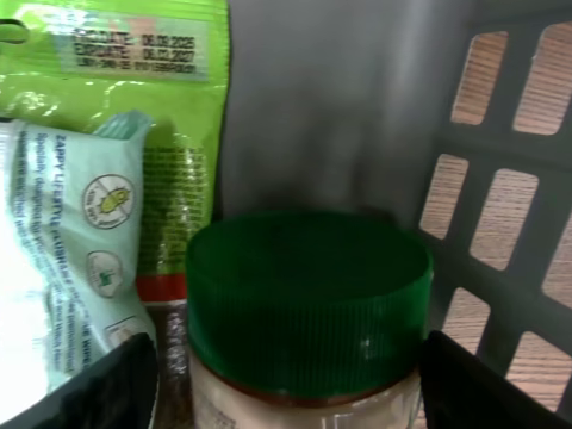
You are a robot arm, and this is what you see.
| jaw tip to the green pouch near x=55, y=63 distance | 9.8 cm |
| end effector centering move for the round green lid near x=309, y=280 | right: 0.5 cm / up: 2.5 cm |
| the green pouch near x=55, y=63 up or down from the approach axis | up |
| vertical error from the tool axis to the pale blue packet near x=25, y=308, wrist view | up: 1.5 cm |
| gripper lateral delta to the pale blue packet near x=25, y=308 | left: 6.0 cm |
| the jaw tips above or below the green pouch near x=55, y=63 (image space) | below |
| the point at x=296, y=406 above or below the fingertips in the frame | below |
